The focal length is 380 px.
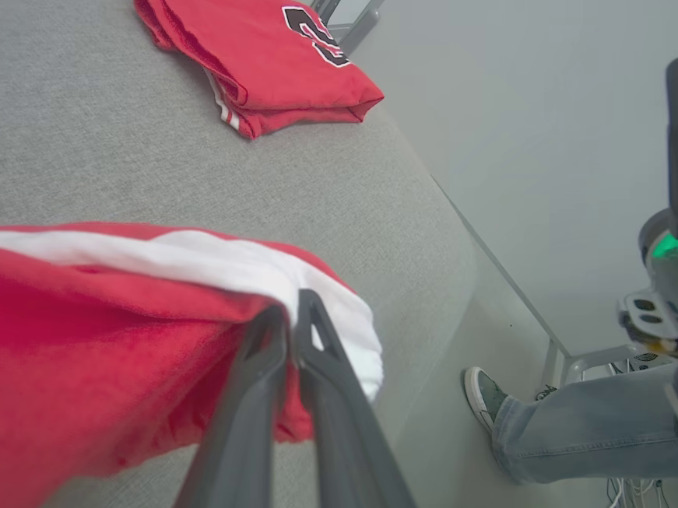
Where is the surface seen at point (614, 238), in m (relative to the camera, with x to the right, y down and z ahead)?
(0.695, -0.039, 1.036)

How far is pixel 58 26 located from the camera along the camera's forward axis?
237mm

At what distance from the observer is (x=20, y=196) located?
17.6 centimetres

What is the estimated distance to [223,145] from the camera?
28.0cm

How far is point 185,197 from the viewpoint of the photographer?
0.239m

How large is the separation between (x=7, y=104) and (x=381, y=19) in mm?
1101

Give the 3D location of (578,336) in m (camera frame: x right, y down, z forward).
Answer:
(0.693, 0.240, 1.188)

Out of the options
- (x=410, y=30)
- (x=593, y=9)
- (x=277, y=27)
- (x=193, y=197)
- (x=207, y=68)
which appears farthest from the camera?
(x=410, y=30)

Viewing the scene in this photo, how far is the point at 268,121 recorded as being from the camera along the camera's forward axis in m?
0.307

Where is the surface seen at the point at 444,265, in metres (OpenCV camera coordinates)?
(0.114, 0.013, 0.434)

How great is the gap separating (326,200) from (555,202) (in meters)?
0.940

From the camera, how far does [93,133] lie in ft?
0.707

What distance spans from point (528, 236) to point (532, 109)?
1.130 ft

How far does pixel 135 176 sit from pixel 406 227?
0.890 ft

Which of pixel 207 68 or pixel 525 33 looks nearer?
pixel 207 68

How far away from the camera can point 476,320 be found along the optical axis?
42.00 inches

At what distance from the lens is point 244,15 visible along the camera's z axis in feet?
1.126

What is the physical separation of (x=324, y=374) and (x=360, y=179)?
12.95 inches

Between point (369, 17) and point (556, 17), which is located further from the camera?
point (369, 17)

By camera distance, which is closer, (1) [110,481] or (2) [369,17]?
(1) [110,481]

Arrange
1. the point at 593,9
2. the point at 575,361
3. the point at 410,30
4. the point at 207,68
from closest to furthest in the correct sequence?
the point at 207,68
the point at 593,9
the point at 410,30
the point at 575,361

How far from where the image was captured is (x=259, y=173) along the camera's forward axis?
0.963ft

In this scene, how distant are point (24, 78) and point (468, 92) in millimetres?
1057
